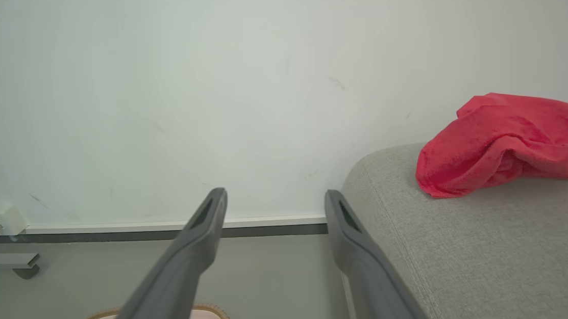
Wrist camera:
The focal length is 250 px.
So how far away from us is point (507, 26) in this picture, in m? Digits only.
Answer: 0.486
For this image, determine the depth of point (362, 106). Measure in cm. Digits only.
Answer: 56.9
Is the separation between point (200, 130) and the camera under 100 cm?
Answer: Yes
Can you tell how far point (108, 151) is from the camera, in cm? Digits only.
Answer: 63.2
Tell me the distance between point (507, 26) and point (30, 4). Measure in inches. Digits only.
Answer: 37.6
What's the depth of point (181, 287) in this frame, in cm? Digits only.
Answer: 6.4
